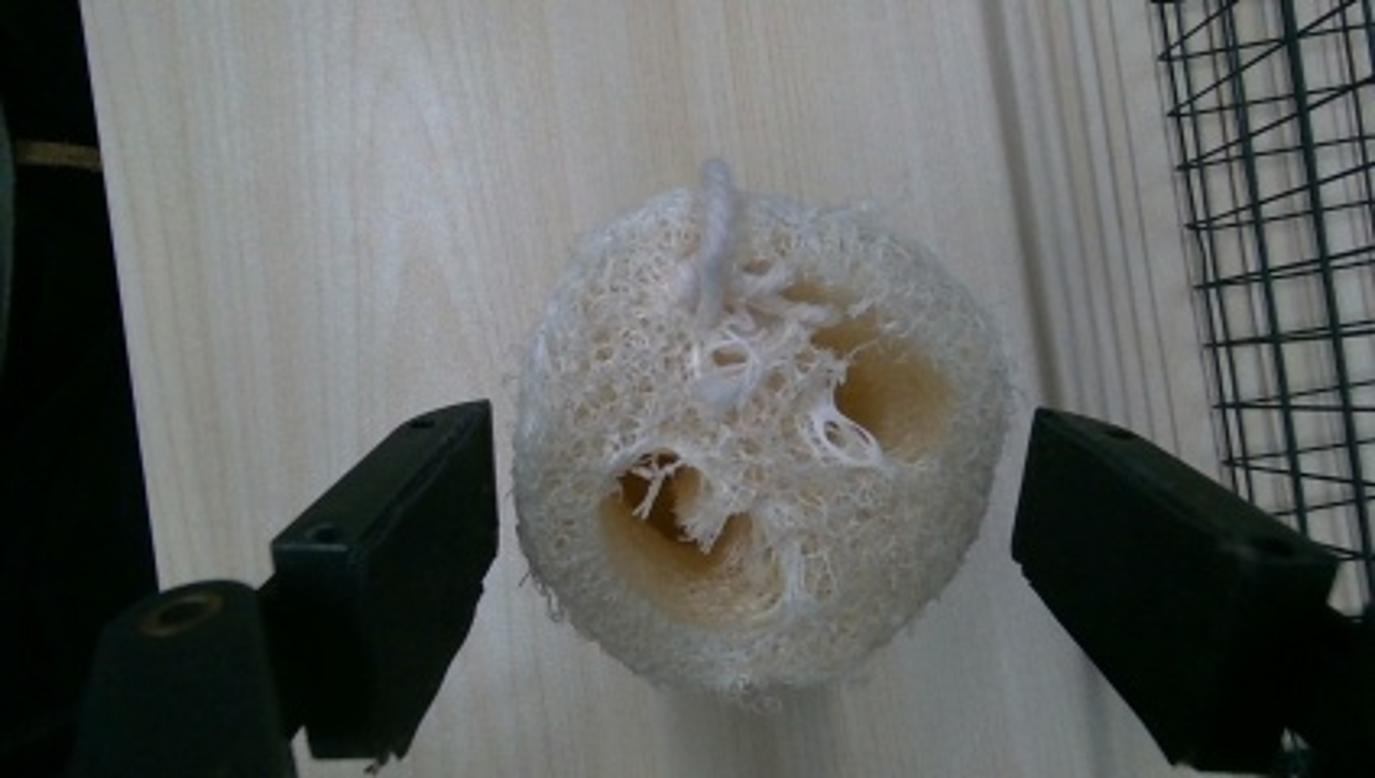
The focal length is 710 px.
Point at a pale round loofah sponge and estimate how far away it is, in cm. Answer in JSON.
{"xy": [753, 487], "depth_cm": 8.3}
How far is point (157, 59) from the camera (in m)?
0.162
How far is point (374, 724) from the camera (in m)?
0.068
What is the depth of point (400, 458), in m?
0.081
